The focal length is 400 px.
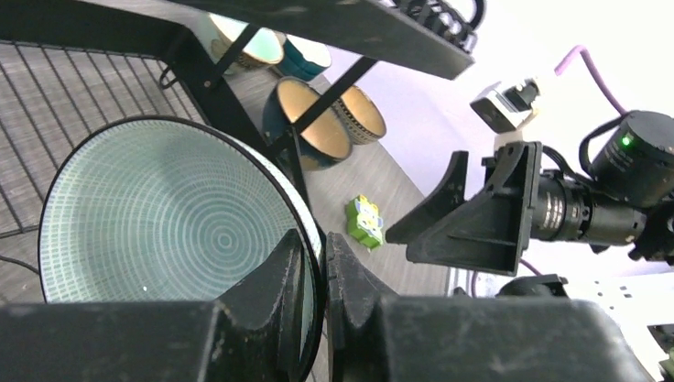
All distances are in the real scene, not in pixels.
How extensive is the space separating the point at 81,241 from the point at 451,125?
68.2 centimetres

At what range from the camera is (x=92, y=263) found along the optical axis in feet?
0.521

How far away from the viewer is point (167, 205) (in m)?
0.168

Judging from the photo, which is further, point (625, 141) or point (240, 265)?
point (625, 141)

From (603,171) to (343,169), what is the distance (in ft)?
1.127

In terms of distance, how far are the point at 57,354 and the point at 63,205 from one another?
0.462 feet

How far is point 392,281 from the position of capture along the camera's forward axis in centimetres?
52.6

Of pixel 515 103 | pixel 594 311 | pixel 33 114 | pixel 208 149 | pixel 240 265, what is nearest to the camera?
pixel 594 311

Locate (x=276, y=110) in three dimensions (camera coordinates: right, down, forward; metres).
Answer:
(-0.068, -0.089, 0.435)

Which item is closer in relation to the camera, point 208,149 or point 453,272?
point 208,149

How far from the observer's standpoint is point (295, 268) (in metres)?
0.109

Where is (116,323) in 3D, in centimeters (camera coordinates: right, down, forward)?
(-1.9, 1.1, 3.2)

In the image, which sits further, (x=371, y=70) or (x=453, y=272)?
(x=371, y=70)

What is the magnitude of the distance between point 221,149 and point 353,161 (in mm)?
504

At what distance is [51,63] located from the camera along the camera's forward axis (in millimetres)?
305

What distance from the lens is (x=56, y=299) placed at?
0.148 meters

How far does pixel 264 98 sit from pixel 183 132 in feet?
1.385

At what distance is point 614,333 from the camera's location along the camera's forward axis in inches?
1.33

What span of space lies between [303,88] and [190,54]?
15.1cm

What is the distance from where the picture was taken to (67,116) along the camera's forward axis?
30.0cm

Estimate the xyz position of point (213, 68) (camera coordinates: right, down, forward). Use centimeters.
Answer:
(-11.8, -11.8, 37.3)

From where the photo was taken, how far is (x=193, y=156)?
0.149m

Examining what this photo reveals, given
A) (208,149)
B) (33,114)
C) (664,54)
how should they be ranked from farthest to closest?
(664,54), (33,114), (208,149)
